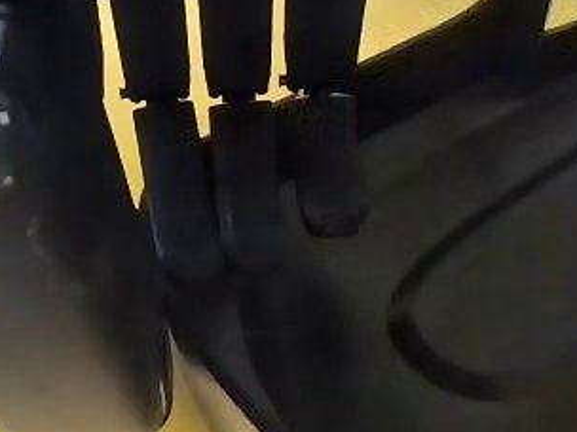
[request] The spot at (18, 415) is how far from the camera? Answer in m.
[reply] 0.076 m
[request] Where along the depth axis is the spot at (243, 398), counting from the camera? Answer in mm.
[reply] 103 mm
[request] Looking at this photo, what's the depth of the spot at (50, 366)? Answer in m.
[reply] 0.071 m
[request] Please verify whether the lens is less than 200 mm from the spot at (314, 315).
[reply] yes
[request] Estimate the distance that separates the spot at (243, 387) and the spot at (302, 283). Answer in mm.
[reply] 45 mm
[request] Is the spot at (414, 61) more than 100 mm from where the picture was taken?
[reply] yes
